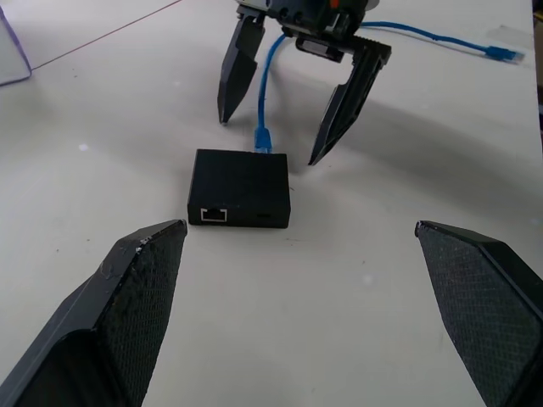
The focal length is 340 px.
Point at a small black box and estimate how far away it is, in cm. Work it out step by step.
Position in the image: (240, 188)
Edge pixels: (191, 187), (288, 190)
Size in pixels = √((288 - 191)² + (190 - 187)²) = 97 px
True size ≈ 5.3 cm
Distance from the camera = focal length · true size / size in pixels = 340 · 5.3 / 97 = 18.6 cm
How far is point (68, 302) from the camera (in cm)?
6.1
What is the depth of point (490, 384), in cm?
6.7
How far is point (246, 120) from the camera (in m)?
0.241
